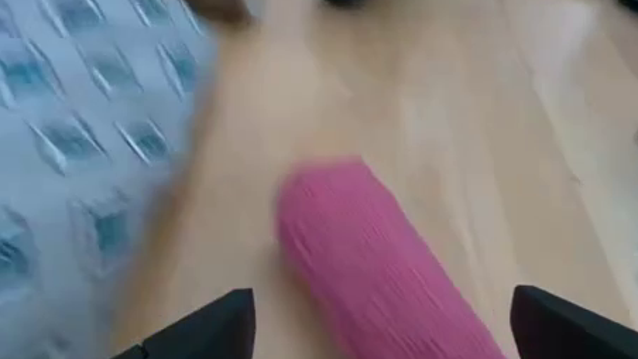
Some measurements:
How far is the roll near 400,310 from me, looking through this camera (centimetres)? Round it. 12 centimetres.
